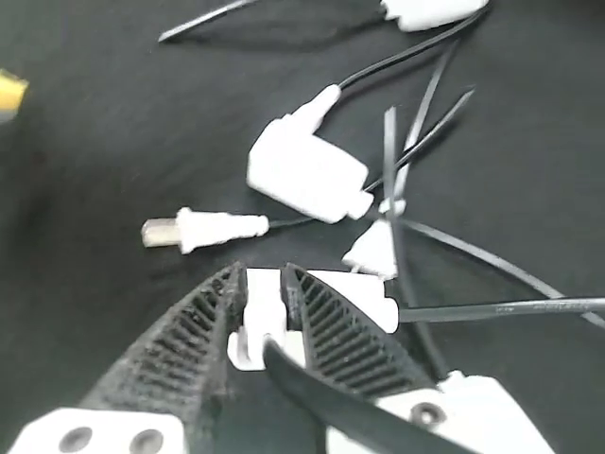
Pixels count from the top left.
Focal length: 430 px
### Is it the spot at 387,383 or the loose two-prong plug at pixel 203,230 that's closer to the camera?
The spot at 387,383 and the loose two-prong plug at pixel 203,230 differ in depth, and the closer of them is the spot at 387,383.

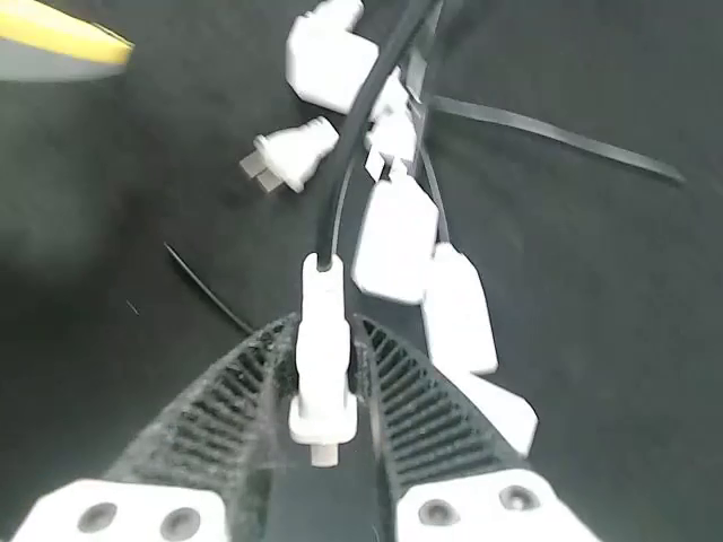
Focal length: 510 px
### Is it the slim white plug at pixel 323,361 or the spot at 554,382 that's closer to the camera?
The slim white plug at pixel 323,361 and the spot at 554,382 differ in depth, and the closer of them is the slim white plug at pixel 323,361.

